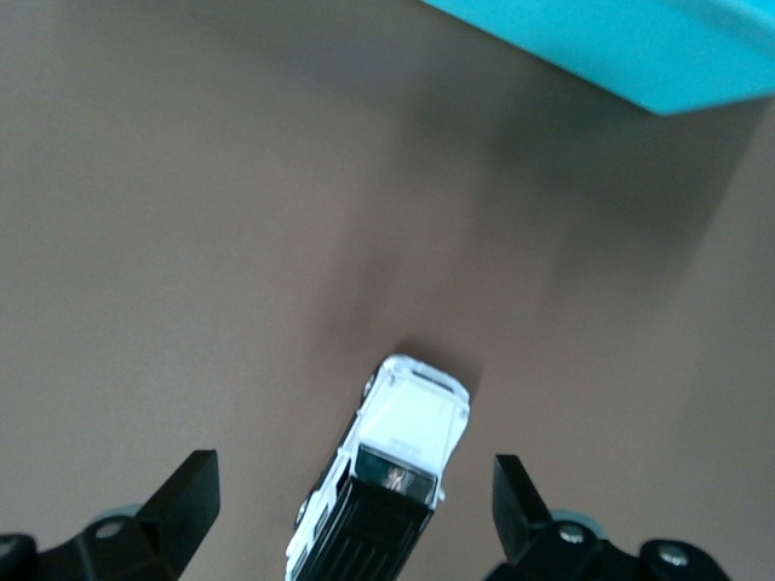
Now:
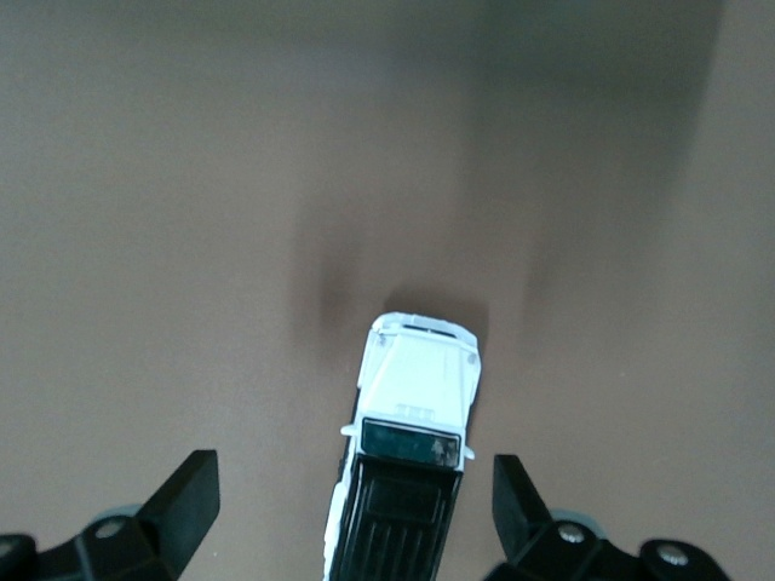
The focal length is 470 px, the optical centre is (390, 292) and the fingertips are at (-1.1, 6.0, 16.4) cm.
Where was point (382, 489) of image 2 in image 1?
[363, 510]
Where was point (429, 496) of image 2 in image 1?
[402, 524]
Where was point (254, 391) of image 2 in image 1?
[261, 395]
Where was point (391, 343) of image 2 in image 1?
[399, 385]
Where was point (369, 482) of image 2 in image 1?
[355, 501]
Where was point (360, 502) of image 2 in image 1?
[342, 517]
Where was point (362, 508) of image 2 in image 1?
[343, 522]
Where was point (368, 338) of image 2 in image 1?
[379, 373]
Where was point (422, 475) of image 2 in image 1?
[399, 505]
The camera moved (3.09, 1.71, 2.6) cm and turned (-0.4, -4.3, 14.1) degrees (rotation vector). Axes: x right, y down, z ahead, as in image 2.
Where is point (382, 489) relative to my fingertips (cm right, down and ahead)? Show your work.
Same point in image 1: (363, 510)
Lens distortion: small
Without the rotation = (363, 510) rotated by (0.4, 4.3, -14.1) degrees = (451, 502)
Parallax in x = 451 - 382 = 69 px
Pixels from centre = 451 - 390 = 61 px
Depth = (focal length · move right - pixels from centre · move ahead) / parallax = (470 · 3.09 - 61 · 2.6) / 69 = (1452.3 - 158.6) / 69 = 1293.7 / 69 = 18.7 cm
Right of the camera = (x - centre x) · depth / focal length = (382 - 390) · 18.7 / 470 = -0.3 cm
Down from the camera = (y - centre y) · depth / focal length = (489 - 292) · 18.7 / 470 = 7.8 cm
Offset = (right, down, depth) - fingertips = (-0.3, 7.8, 18.7) - (-1.1, 6.0, 16.4) = (0.8, 1.8, 2.3) cm
Would the fingertips close on that exact spot? no
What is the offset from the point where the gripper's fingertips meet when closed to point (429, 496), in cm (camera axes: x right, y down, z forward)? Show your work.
Same point in image 1: (402, 524)
Lens distortion: small
Without the rotation = (402, 524) rotated by (0.4, 4.3, -14.1) degrees = (493, 508)
Parallax in x = 493 - 429 = 64 px
Pixels from centre = 493 - 390 = 103 px
Depth = (focal length · move right - pixels from centre · move ahead) / parallax = (470 · 3.09 - 103 · 2.6) / 64 = (1452.3 - 267.8) / 64 = 1184.5 / 64 = 18.5 cm
Right of the camera = (x - centre x) · depth / focal length = (429 - 390) · 18.5 / 470 = 1.5 cm
Down from the camera = (y - centre y) · depth / focal length = (496 - 292) · 18.5 / 470 = 8.0 cm
Offset = (right, down, depth) - fingertips = (1.5, 8.0, 18.5) - (-1.1, 6.0, 16.4) = (2.6, 2.0, 2.1) cm
Would the fingertips close on that exact spot? no
